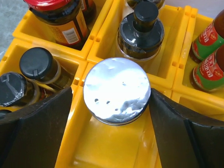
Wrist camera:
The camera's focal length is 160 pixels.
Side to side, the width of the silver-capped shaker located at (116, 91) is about 5.6 centimeters.
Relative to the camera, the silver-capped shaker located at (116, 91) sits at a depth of 12.8 centimeters.
